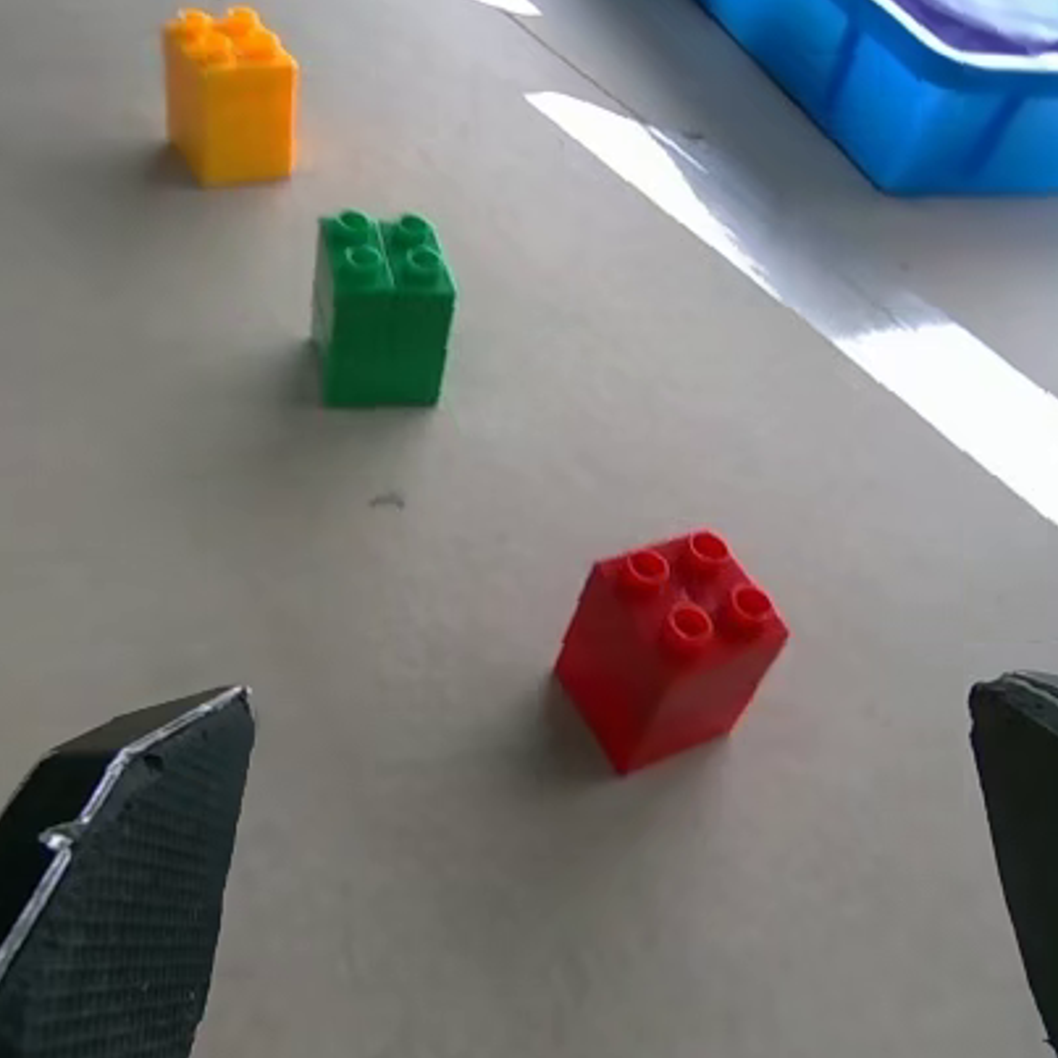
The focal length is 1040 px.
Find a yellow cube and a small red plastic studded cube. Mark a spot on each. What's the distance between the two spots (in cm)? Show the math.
Yellow cube: pixel (232, 77), depth ≈ 30.6 cm
Small red plastic studded cube: pixel (676, 639), depth ≈ 19.5 cm
Gap in the image plane ≈ 20.0 cm
Depth gap = 30.6 − 19.5 = 11.1 cm
Distance = √(gap in the image plane² + depth gap²) = √(20.0² + 11.1²) = 22.9 cm
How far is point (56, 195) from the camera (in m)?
0.310
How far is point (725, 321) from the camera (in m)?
0.342
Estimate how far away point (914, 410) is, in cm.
33.2
